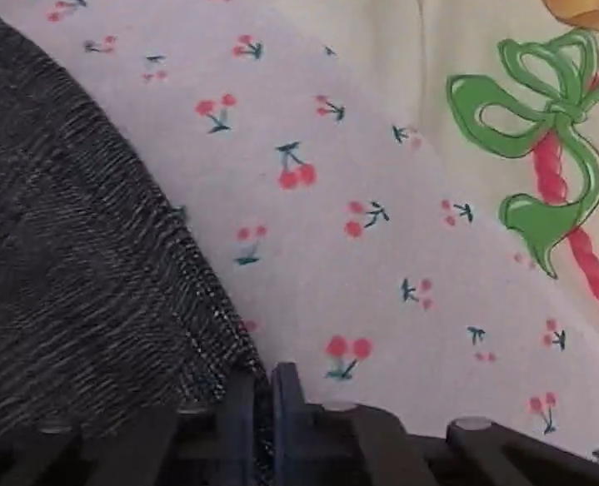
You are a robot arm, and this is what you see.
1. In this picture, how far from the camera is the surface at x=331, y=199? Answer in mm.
179
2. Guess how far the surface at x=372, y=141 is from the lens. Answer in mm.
193
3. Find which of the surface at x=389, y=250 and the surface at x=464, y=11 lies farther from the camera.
surface at x=464, y=11
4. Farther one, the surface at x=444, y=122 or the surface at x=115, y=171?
surface at x=444, y=122
